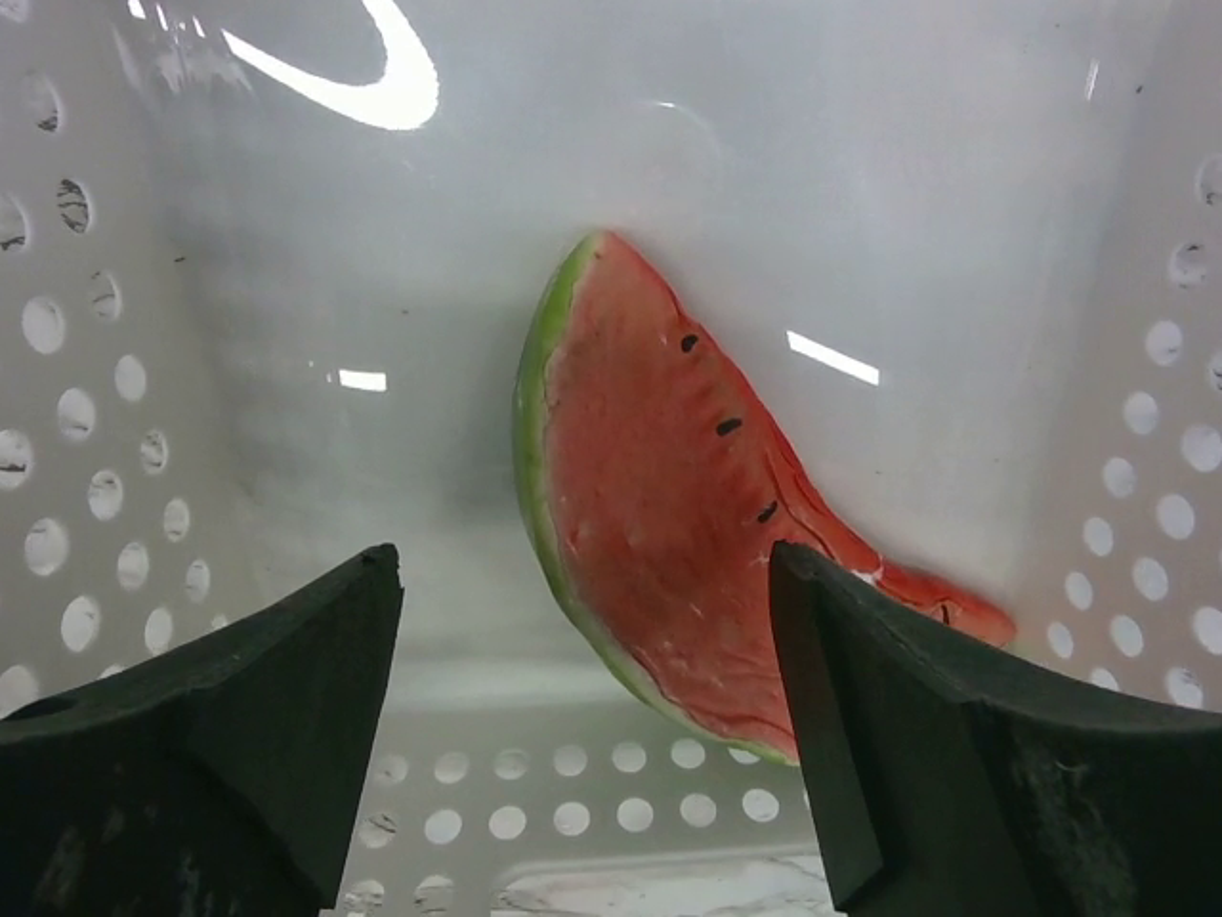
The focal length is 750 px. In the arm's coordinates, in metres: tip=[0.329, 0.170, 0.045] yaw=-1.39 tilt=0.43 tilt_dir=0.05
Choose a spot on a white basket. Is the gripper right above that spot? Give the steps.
White basket: pixel (260, 348)
Spot straight below the gripper: (587, 562)
Offset right in the picture ≈ -0.065 m
Offset up in the picture ≈ 0.038 m
Picture right, in the arm's axes = (cos(yaw), sin(yaw)) = (cos(-1.39), sin(-1.39)) = (0.180, -0.984)
Picture up, in the arm's axes = (-sin(yaw), cos(yaw)) = (0.984, 0.180)
Move = offset right × picture right + offset up × picture up = -0.065 × (0.180, -0.984) + 0.038 × (0.984, 0.180) = (0.026, 0.071) m
New position = tip + move = (0.329, 0.170) + (0.026, 0.071) = (0.355, 0.241) m
Length of the move = √(0.026² + 0.071²) = 0.076 m
Lined up (within 0.02 m)? 0.076 ≥ 0.02, so no
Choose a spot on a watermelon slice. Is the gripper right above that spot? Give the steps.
Watermelon slice: pixel (663, 482)
Spot straight below the gripper: (587, 562)
Offset right in the picture ≈ 0.015 m
Offset up in the picture ≈ 0.016 m
Picture right, in the arm's axes = (cos(yaw), sin(yaw)) = (cos(-1.39), sin(-1.39)) = (0.180, -0.984)
Picture up, in the arm's axes = (-sin(yaw), cos(yaw)) = (0.984, 0.180)
Move = offset right × picture right + offset up × picture up = 0.015 × (0.180, -0.984) + 0.016 × (0.984, 0.180) = (0.018, -0.012) m
New position = tip + move = (0.329, 0.170) + (0.018, -0.012) = (0.347, 0.158) m
Length of the move = √(0.018² + (-0.012)²) = 0.022 m
Lined up (within 0.02 m)? 0.022 ≥ 0.02, so no
